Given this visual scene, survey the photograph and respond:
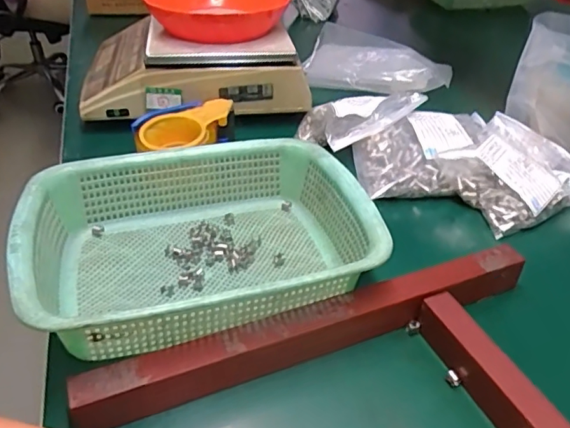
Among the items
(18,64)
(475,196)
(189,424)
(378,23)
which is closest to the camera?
(189,424)

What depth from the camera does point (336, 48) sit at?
951 millimetres

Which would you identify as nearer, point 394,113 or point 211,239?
point 211,239

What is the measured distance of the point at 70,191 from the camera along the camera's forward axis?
496 millimetres

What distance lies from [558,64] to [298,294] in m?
0.409

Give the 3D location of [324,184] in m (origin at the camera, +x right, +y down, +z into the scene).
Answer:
(0.042, -0.031, 0.530)

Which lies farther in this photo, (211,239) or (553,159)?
(553,159)

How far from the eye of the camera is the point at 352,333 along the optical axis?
432 mm

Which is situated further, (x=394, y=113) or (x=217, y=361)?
(x=394, y=113)

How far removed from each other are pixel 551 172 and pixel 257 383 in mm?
443

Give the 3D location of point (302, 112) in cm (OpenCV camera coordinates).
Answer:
(2.6, -14.9, 74.0)

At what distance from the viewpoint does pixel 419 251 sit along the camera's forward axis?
0.606 m

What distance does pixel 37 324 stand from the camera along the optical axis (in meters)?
0.336

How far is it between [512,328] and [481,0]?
3.376ft

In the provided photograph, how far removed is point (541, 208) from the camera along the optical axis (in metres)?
0.565

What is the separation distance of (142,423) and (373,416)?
0.550ft

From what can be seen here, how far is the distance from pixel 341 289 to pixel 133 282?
195mm

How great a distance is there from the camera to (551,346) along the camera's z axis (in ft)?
1.479

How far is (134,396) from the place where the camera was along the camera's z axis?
1.176ft

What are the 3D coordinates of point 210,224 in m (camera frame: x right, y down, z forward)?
(-0.079, 0.011, 0.541)

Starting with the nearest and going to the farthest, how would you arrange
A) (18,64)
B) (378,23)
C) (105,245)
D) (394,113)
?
(105,245)
(394,113)
(378,23)
(18,64)

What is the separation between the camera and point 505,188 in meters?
0.576

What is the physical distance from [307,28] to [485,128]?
0.665 meters
